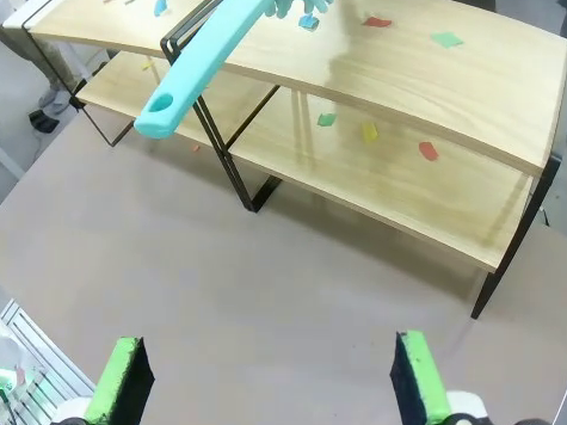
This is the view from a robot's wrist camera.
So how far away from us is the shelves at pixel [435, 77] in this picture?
36.4 centimeters

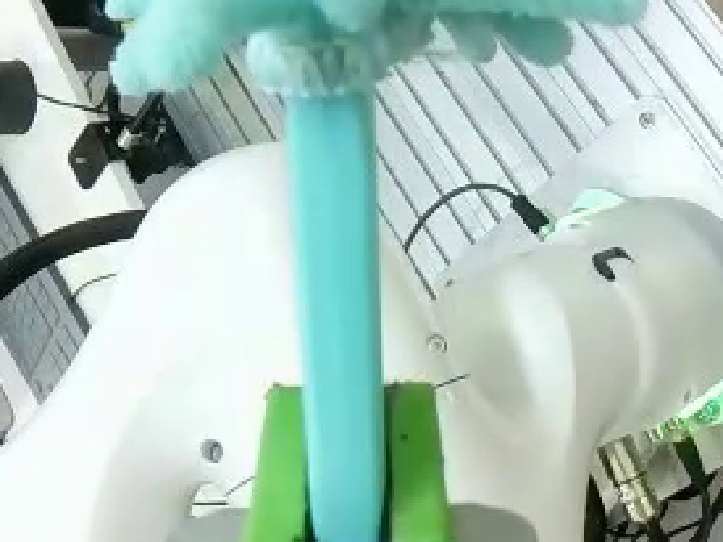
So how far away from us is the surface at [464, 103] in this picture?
73.9 centimeters

